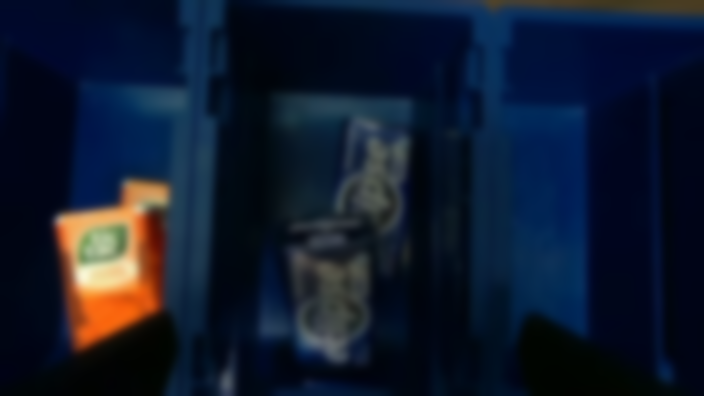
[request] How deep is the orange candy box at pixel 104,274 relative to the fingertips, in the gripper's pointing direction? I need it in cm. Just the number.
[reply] 3.8
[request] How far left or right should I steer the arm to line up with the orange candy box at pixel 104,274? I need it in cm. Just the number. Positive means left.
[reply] +10.0
